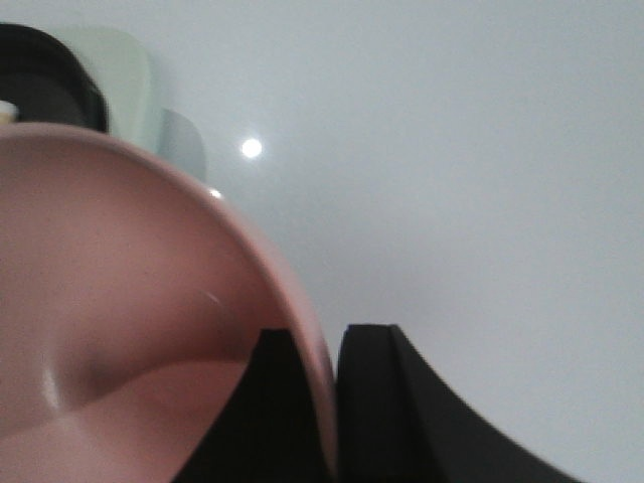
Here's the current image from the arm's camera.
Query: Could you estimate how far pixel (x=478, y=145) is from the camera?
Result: 313mm
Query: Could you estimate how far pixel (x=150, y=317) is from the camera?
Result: 150mm
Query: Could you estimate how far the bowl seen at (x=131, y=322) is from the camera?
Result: 151mm
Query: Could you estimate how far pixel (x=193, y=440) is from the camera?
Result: 146mm
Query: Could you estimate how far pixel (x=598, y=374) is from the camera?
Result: 266mm
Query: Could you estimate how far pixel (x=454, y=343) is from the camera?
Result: 277mm
